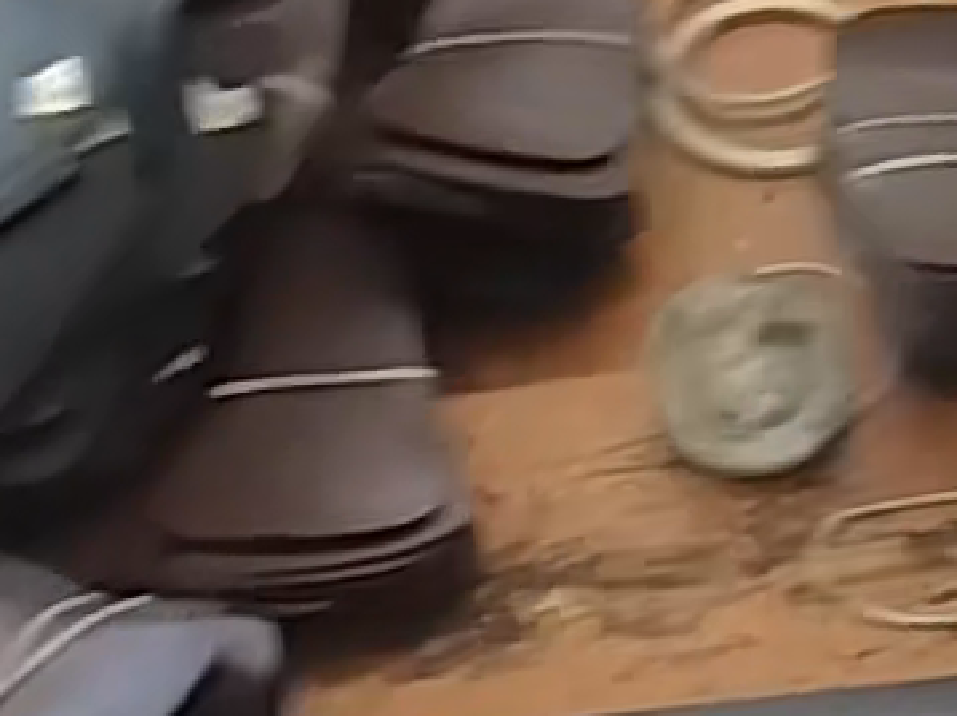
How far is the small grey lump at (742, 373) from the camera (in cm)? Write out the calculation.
Opposite edges: (757, 270), (757, 481)
Physical size ≈ 6.9 cm
Size in pixels = 481 − 270 = 211 px
Focal length ≈ 1630 px
Depth = focal length × physical size ÷ size in pixels = 1630 × 6.9 ÷ 211 = 53.3 cm
